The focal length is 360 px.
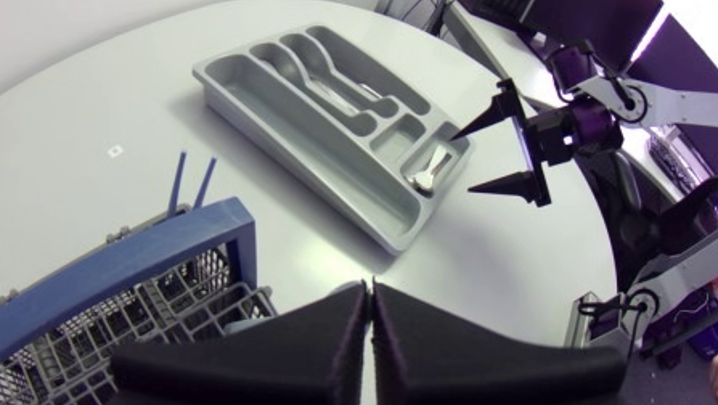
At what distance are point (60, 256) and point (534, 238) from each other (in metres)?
0.645

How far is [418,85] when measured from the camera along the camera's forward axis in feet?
2.254

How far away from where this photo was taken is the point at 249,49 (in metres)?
0.485

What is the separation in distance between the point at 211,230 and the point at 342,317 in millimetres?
86

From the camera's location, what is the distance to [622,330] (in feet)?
1.151

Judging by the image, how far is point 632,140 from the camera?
1102 millimetres

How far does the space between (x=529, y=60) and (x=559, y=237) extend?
0.810m

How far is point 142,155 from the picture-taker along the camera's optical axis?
0.387m

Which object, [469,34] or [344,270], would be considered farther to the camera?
[469,34]

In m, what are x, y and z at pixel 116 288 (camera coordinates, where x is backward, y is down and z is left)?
(-0.110, 0.032, 0.090)

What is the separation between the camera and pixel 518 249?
50.7 centimetres

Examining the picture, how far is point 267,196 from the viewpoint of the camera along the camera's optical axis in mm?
417

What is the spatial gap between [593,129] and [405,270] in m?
0.278

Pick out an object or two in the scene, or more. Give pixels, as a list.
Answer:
- basket (95, 343)

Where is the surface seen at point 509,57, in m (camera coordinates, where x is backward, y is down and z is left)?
(-1.034, -0.467, -0.484)

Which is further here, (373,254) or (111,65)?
(111,65)

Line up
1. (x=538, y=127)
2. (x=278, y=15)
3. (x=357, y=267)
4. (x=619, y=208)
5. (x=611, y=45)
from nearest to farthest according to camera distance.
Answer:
1. (x=538, y=127)
2. (x=357, y=267)
3. (x=278, y=15)
4. (x=619, y=208)
5. (x=611, y=45)

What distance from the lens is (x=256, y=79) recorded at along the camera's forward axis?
0.484 m
